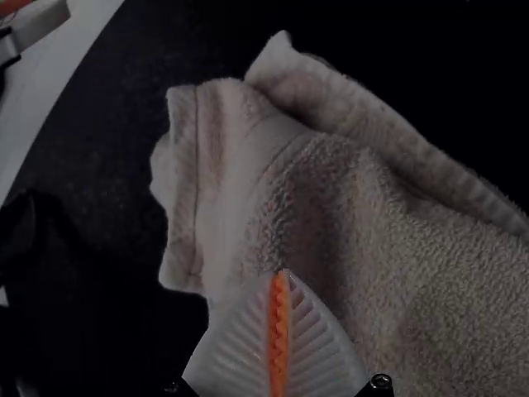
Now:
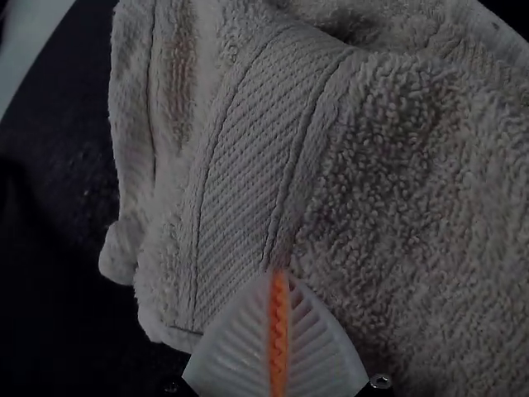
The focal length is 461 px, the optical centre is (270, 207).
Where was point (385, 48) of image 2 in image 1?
[322, 121]
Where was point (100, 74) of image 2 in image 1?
[121, 125]
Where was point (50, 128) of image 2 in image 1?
[79, 167]
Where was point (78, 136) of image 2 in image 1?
[108, 173]
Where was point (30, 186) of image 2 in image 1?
[66, 214]
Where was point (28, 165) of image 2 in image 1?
[61, 197]
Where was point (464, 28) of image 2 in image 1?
[365, 110]
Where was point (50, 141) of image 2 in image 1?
[80, 178]
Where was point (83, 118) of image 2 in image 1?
[111, 160]
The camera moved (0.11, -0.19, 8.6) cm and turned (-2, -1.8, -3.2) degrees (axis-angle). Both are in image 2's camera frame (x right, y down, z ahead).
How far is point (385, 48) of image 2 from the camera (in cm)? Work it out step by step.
Match in image 1: (322, 121)
Lens distortion: too large to triangulate
Depth by eye ≈ 10.9 cm
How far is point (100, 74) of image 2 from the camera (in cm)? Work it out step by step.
Match in image 1: (121, 125)
Lens distortion: too large to triangulate
Depth by eye ≈ 24.6 cm
